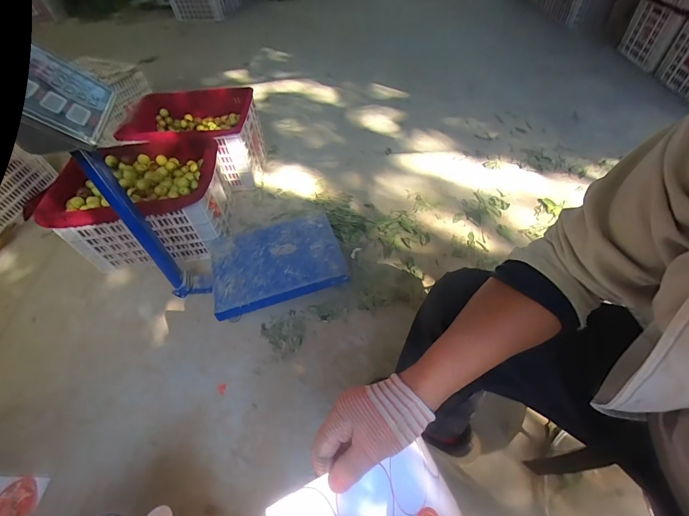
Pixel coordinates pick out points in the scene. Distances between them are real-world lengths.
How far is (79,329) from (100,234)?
293 mm

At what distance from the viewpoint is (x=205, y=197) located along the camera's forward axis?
1.014m

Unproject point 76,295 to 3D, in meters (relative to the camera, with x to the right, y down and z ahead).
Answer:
(-0.876, 0.123, 1.073)

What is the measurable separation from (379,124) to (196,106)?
2.914 ft

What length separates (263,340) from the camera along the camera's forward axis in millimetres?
945

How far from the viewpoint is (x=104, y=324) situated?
1003 millimetres

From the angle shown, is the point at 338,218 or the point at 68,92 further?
the point at 338,218

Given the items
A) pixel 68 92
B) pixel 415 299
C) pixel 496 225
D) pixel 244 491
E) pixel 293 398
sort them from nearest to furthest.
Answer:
pixel 68 92 < pixel 244 491 < pixel 293 398 < pixel 415 299 < pixel 496 225

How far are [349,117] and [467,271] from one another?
1.444 meters

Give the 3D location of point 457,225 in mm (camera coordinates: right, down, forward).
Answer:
(407, -118, 1183)

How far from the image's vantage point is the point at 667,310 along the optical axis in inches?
9.88

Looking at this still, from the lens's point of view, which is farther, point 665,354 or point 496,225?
point 496,225

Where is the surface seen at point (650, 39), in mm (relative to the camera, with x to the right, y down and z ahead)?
(1539, -1100, 1646)

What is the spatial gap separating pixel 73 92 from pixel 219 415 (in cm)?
75.2

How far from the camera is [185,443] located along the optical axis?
0.771m

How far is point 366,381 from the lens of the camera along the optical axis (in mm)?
849

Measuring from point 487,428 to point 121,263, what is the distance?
3.999 ft

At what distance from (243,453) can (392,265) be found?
0.672m

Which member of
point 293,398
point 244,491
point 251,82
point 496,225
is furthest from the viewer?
point 251,82

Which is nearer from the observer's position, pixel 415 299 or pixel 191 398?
pixel 191 398

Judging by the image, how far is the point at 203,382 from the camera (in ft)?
2.862

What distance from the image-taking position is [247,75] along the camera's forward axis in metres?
2.380

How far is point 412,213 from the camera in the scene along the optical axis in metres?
1.260
